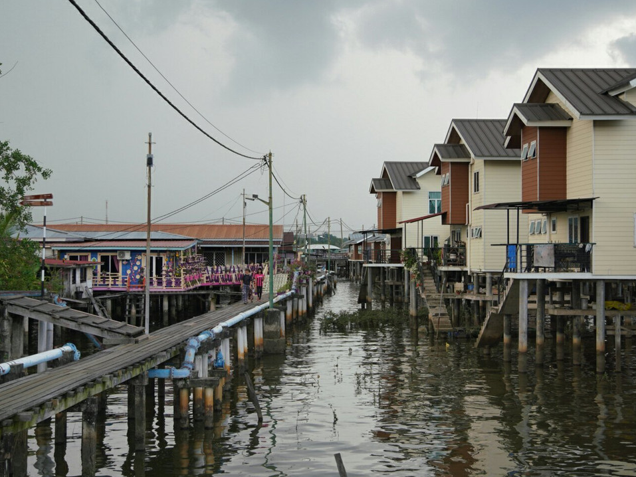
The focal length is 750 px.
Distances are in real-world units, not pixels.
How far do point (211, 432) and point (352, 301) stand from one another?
49389 millimetres

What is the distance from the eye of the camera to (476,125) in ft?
126

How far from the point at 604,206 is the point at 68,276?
34684 millimetres

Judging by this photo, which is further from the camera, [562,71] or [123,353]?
[562,71]

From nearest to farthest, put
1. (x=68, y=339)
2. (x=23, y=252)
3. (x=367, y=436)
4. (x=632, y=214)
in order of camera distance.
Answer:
(x=367, y=436)
(x=632, y=214)
(x=23, y=252)
(x=68, y=339)

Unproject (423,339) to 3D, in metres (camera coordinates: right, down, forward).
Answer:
(5.04, 4.81, 35.86)

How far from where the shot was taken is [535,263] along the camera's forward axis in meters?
24.6

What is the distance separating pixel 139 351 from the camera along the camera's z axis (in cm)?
1903

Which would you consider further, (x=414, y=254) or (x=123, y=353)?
(x=414, y=254)

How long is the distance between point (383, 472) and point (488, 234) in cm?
2133

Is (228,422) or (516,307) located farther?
(516,307)

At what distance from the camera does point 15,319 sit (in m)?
23.5

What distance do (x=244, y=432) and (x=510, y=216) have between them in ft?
68.2

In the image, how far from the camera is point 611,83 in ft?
87.4

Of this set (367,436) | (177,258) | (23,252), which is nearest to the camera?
(367,436)

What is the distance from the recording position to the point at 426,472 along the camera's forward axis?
1468 centimetres

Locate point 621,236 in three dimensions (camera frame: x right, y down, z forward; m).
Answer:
(9.65, -0.05, 24.07)

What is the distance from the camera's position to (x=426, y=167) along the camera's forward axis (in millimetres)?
53959

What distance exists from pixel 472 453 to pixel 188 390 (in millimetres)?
6992

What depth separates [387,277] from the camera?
211 ft

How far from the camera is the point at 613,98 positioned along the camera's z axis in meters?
25.0

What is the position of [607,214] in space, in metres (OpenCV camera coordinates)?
(9.23, -0.75, 24.15)

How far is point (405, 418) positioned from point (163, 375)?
20.7 ft
